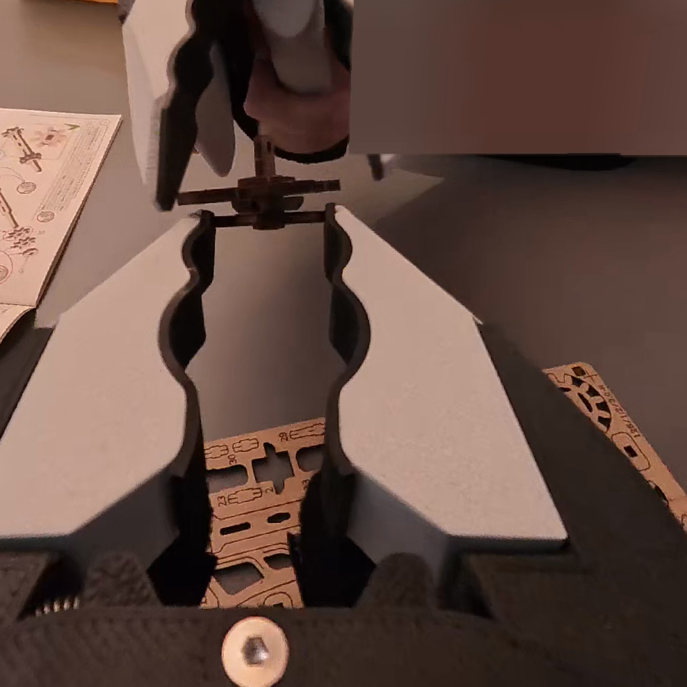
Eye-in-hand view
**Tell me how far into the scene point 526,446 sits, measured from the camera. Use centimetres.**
Around 8.0 centimetres.

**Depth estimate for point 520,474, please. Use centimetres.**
Maybe 7.7 centimetres.

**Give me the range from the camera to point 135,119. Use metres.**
Estimated at 0.126 metres.

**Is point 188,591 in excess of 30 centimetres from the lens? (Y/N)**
N

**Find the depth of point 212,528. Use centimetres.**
Maybe 19.7 centimetres.

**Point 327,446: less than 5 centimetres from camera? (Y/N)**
N

